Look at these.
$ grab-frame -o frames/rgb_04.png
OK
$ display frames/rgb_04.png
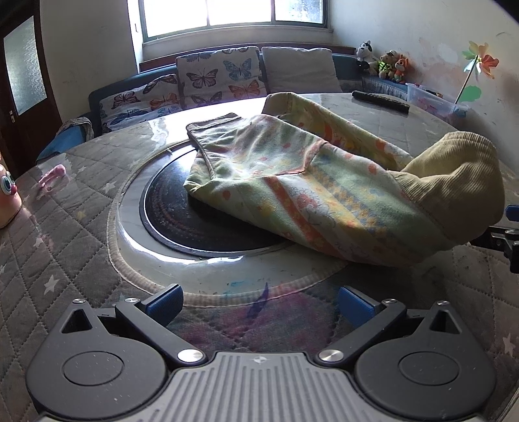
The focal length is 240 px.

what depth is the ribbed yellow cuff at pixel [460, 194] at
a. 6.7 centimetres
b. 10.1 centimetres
b
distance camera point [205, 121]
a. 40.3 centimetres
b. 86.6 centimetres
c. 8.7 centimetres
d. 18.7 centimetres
a
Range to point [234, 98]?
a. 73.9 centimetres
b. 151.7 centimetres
b
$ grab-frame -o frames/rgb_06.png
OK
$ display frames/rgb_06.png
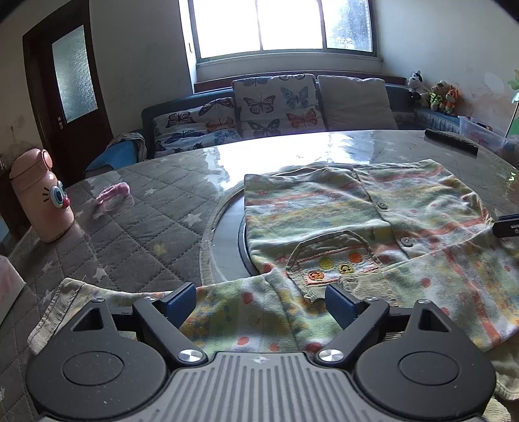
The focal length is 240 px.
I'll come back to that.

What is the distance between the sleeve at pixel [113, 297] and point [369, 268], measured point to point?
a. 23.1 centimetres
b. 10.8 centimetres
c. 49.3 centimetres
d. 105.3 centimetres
a
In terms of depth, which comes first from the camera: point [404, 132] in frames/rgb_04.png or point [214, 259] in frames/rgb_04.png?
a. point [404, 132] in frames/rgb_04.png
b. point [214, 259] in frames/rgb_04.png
b
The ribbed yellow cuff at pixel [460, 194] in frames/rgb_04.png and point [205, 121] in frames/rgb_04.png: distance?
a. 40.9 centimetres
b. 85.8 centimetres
a
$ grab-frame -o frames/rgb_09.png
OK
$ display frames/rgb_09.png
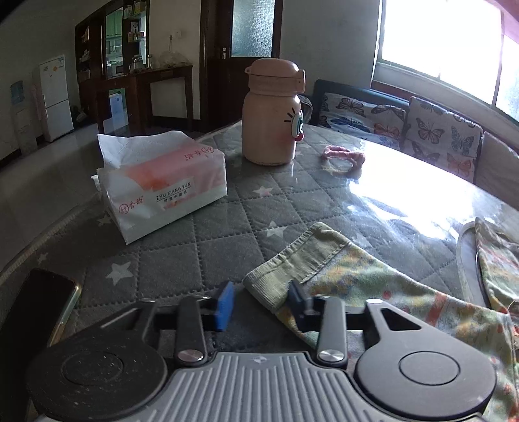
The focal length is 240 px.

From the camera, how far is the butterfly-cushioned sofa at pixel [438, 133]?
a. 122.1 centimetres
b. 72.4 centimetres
a
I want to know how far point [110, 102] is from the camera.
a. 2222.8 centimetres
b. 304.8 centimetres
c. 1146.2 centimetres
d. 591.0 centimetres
b
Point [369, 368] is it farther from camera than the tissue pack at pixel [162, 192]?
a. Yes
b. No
b
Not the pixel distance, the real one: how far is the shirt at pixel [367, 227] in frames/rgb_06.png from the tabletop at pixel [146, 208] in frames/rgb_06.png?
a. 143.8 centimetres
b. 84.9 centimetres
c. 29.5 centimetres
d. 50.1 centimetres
c
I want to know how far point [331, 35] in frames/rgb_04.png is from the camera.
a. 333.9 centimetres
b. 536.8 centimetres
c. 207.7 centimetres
c
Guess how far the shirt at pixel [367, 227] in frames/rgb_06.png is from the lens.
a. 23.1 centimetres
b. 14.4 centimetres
a
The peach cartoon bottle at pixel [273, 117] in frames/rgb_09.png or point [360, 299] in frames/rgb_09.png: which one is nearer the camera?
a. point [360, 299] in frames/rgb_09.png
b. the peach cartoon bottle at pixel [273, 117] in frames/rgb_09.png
a
